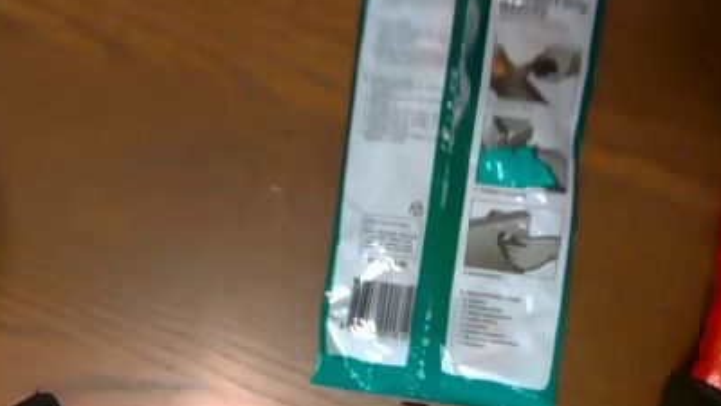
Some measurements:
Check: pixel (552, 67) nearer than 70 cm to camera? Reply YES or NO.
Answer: YES.
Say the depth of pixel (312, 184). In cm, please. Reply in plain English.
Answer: The camera sees pixel (312, 184) at a depth of 35.0 cm.
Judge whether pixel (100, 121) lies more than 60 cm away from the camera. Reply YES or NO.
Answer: NO.
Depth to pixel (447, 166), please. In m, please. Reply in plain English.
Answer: From where the picture was taken, pixel (447, 166) is about 0.330 m away.
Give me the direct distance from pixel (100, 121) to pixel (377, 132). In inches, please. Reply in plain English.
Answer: The real-world distance between pixel (100, 121) and pixel (377, 132) is approximately 6.8 in.
